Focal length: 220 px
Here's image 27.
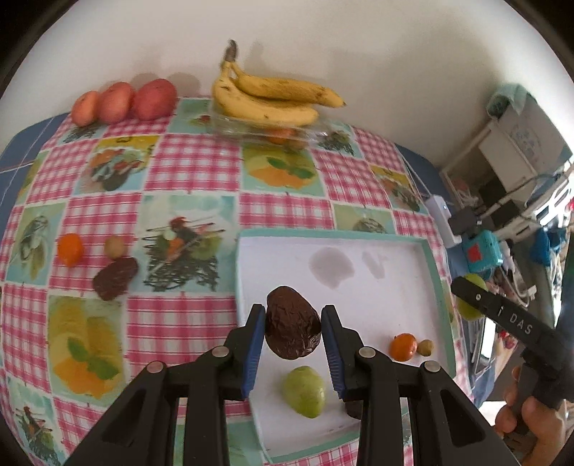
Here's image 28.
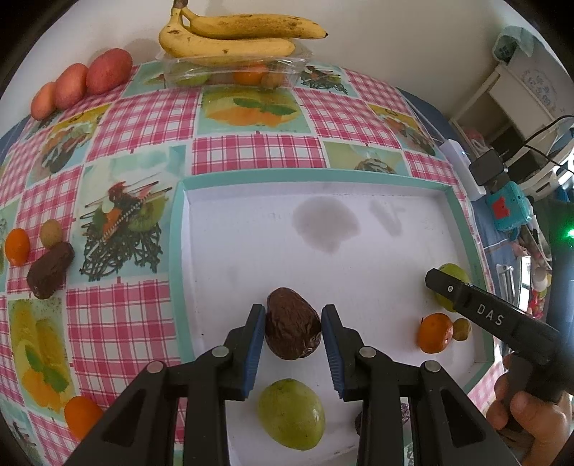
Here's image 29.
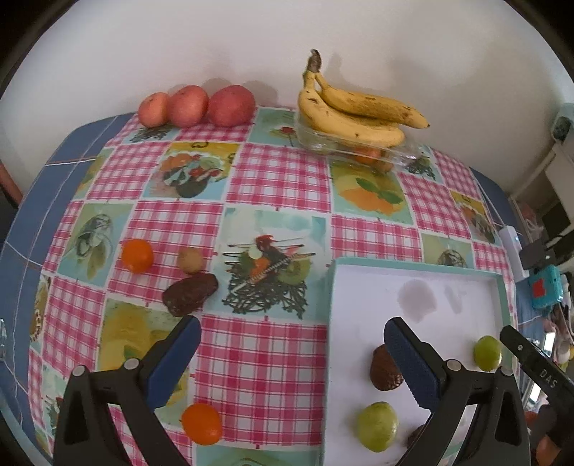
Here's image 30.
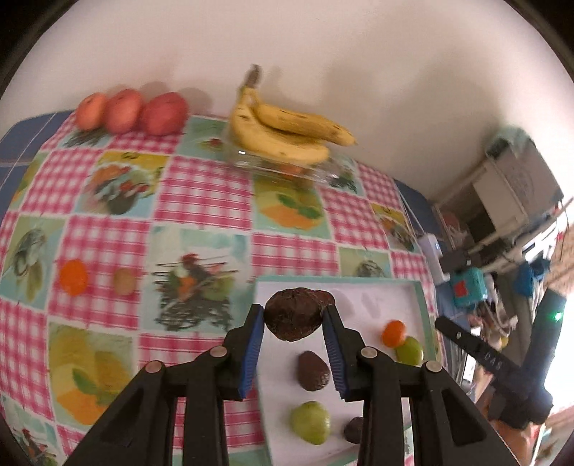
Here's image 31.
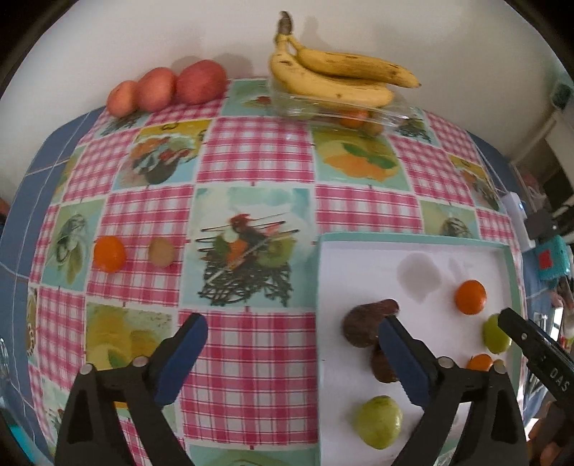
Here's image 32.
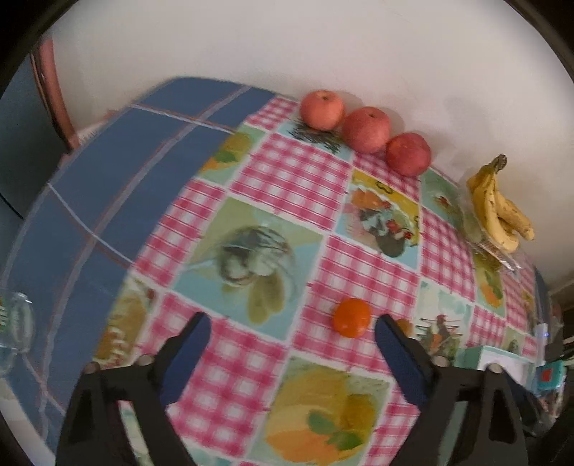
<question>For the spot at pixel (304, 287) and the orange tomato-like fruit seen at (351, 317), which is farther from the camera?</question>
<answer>the spot at pixel (304, 287)</answer>
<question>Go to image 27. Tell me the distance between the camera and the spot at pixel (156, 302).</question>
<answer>18.1cm</answer>
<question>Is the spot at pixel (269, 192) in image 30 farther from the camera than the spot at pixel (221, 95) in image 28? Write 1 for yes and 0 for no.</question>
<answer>1</answer>
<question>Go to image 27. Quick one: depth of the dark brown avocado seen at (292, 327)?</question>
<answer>11.0cm</answer>
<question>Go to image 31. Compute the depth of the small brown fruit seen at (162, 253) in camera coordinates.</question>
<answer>16.3cm</answer>
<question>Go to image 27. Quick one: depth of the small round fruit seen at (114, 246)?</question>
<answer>16.7cm</answer>
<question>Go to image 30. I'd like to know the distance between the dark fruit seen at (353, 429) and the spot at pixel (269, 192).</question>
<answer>32.7cm</answer>
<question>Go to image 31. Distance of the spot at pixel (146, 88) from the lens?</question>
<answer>20.6cm</answer>
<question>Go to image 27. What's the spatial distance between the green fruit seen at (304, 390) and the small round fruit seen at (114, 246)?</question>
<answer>22.2cm</answer>
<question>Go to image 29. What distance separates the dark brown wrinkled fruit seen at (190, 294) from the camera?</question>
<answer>17.2cm</answer>
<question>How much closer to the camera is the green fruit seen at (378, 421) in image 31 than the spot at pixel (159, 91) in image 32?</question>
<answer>18.7cm</answer>
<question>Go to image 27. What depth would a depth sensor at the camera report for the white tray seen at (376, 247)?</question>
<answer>29.4cm</answer>
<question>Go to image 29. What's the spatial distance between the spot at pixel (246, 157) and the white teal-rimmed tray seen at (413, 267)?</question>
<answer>25.0cm</answer>
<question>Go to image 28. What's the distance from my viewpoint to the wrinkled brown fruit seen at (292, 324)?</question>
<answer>11.1cm</answer>
